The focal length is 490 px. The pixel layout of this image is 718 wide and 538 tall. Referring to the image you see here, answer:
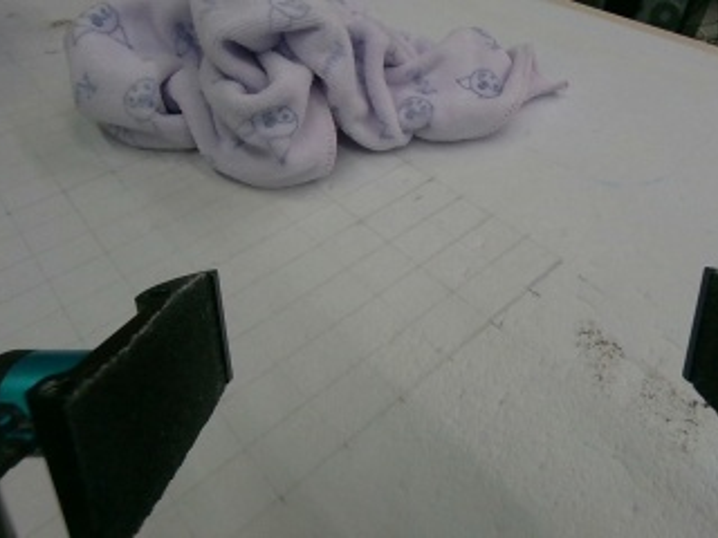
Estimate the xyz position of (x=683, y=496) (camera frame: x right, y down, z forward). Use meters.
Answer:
(0.094, 0.066, 0.133)

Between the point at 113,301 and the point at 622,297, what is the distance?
203 mm

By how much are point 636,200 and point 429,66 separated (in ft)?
0.44

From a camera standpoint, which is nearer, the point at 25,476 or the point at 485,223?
the point at 25,476

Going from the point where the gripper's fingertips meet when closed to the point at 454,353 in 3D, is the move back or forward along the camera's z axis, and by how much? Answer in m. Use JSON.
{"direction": "forward", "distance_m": 0.063}

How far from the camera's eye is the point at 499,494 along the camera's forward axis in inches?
5.45

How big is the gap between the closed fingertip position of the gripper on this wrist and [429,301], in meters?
0.08

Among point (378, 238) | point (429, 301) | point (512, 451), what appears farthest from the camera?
point (378, 238)

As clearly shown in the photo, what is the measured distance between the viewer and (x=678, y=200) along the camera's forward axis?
0.23 m

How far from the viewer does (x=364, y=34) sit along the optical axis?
0.814 ft

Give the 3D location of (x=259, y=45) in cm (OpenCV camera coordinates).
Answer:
(-4.4, -10.1, 22.4)

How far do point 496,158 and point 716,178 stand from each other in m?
0.12

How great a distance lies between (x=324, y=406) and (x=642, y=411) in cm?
10.5

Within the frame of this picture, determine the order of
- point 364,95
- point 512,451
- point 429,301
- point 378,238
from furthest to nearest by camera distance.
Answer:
point 364,95 → point 378,238 → point 429,301 → point 512,451

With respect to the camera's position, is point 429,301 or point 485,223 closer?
point 429,301

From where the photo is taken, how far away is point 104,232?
0.752 ft

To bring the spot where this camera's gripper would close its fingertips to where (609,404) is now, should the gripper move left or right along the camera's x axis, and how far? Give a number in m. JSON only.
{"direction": "right", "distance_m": 0.064}

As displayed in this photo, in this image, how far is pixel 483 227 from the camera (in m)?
0.22

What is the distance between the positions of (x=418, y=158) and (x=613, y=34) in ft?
0.78

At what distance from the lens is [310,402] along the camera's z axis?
0.16m

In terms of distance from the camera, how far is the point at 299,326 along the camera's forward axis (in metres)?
0.19

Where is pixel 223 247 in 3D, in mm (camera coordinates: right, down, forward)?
(-58, -9, 217)

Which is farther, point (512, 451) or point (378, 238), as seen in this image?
point (378, 238)

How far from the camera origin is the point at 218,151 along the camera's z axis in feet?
0.81

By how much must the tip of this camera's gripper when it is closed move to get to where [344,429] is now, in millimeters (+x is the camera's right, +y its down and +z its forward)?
(-23, 45, 45)

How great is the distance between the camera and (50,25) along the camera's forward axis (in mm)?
409

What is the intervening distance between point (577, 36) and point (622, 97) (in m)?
0.10
